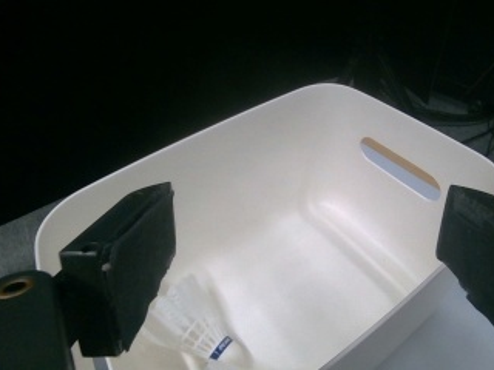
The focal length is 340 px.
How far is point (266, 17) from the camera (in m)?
1.23
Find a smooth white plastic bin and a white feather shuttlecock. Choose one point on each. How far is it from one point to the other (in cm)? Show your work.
Smooth white plastic bin: at (307, 224), depth ≈ 37.1 cm
White feather shuttlecock: at (196, 339), depth ≈ 27.4 cm
Difference in the image plane ≈ 13.1 cm
Depth difference = 37.1 - 27.4 = 9.7 cm
Distance = sqrt(difference in the image plane^2 + depth difference^2) = sqrt(13.1^2 + 9.7^2) = 16.3 cm
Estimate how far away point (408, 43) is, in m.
1.32
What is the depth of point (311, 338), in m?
0.29
